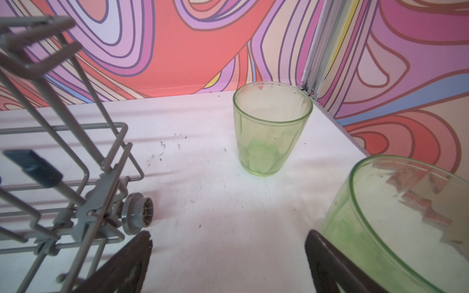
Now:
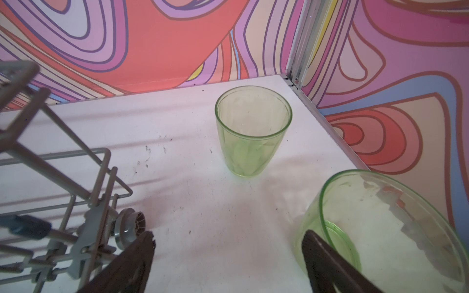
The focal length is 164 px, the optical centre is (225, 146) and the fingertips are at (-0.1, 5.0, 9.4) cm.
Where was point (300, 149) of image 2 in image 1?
[319, 152]
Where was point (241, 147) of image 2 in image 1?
[259, 140]
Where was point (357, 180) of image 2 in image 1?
[390, 169]
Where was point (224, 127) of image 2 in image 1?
[242, 113]
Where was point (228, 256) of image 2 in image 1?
[241, 255]
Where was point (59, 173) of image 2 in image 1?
[80, 128]
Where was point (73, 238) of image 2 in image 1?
[81, 200]
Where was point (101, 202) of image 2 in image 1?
[113, 171]
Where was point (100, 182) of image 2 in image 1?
[113, 150]
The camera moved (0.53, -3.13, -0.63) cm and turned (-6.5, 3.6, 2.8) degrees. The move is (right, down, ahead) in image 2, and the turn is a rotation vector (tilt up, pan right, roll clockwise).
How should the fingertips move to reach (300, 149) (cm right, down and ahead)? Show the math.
Match in image 1: (319, 152)
Lens distortion: small
Without the rotation = (319, 152) rotated by (6.5, -3.6, -2.8) degrees = (306, 129)
Parallax in y = 129 - 149 = -20 px
Pixels from centre = 129 - 146 = -17 px
Depth = (focal length * move down - pixels from centre * move ahead) / parallax = (164 * (-3.13) - (-17) * (-0.63)) / (-20) = (-513.32 - 10.71) / (-20) = -524.03 / (-20) = 26.2 cm
Right of the camera = (x - centre x) * depth / focal length = (300 - 225) * 26.2 / 164 = 12.0 cm
Down from the camera = (y - centre y) * depth / focal length = (149 - 146) * 26.2 / 164 = 0.5 cm
Offset = (right, down, depth) - fingertips = (12.0, 0.5, 26.2) - (-0.1, 5.0, 9.4) = (12.1, -4.5, 16.8) cm
Would closing now pinch that exact spot? no
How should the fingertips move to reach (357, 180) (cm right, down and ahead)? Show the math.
Match in image 1: (390, 169)
Lens distortion: small
Without the rotation = (390, 169) rotated by (6.5, -3.6, -2.8) degrees = (370, 142)
Parallax in y = 142 - 180 = -38 px
Pixels from centre = 142 - 146 = -4 px
Depth = (focal length * move down - pixels from centre * move ahead) / parallax = (164 * (-3.13) - (-4) * (-0.63)) / (-38) = (-513.32 - 2.52) / (-38) = -515.84 / (-38) = 13.6 cm
Right of the camera ≈ 11.0 cm
Down from the camera ≈ 2.6 cm
Offset = (right, down, depth) - fingertips = (11.0, 2.6, 13.6) - (-0.1, 5.0, 9.4) = (11.1, -2.4, 4.2) cm
Would closing now pinch that exact spot? no
